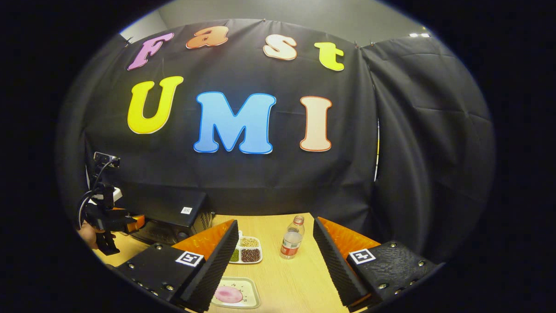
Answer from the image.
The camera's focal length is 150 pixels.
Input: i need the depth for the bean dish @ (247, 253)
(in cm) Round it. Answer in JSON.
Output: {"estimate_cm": 39}
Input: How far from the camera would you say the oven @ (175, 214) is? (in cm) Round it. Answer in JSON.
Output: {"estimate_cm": 32}
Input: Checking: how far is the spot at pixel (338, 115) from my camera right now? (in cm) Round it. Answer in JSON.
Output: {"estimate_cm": 63}
